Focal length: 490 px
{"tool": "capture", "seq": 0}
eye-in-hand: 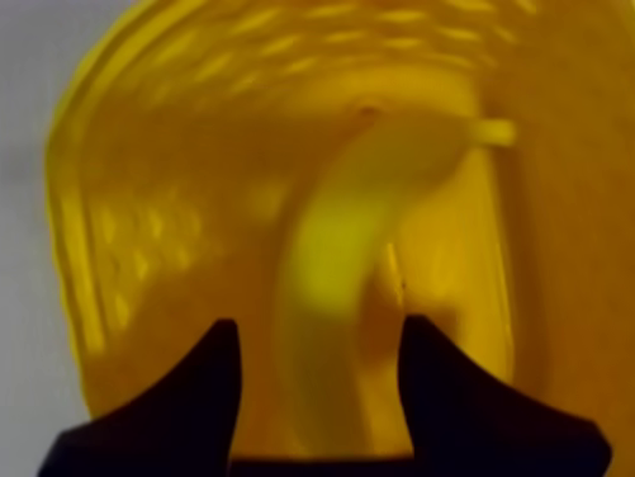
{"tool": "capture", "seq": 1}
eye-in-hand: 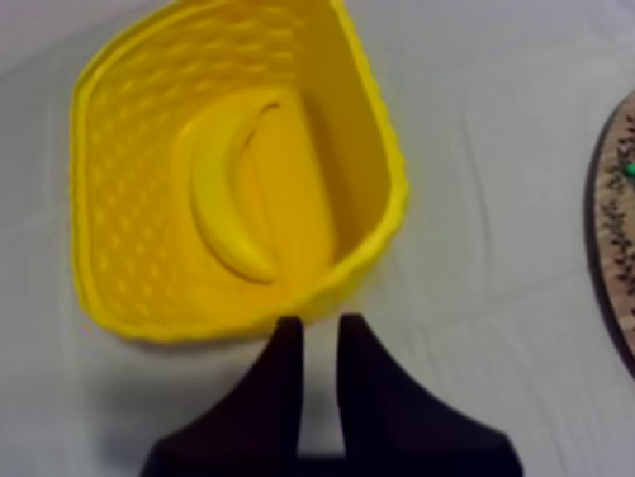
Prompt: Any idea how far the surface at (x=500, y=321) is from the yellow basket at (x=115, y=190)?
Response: The 3D distance between the surface at (x=500, y=321) and the yellow basket at (x=115, y=190) comes to 28.5 centimetres.

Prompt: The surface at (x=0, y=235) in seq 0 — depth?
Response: In camera coordinates, the surface at (x=0, y=235) in seq 0 has a depth of 29.8 centimetres.

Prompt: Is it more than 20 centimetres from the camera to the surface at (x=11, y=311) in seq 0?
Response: Yep

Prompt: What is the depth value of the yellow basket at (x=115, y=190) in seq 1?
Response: From the lens, the yellow basket at (x=115, y=190) in seq 1 is about 32.6 centimetres away.

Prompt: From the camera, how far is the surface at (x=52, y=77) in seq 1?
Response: Judging by eye, the surface at (x=52, y=77) in seq 1 is 49.1 centimetres from the camera.

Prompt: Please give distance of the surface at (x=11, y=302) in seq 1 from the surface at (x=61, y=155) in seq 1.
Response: The real-world distance between the surface at (x=11, y=302) in seq 1 and the surface at (x=61, y=155) in seq 1 is approximately 15.6 centimetres.

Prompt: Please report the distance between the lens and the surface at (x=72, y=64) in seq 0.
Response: The photo places the surface at (x=72, y=64) in seq 0 at a depth of 27.9 centimetres.

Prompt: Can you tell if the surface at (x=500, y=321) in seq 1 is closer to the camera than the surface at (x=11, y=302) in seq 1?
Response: Yep

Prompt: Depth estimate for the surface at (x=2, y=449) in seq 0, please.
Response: The photo places the surface at (x=2, y=449) in seq 0 at a depth of 30.6 centimetres.

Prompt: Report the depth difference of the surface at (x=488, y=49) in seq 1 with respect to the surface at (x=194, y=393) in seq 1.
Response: Subtracting the depth of the surface at (x=194, y=393) in seq 1 from that of the surface at (x=488, y=49) in seq 1 gives 6.5 centimetres.

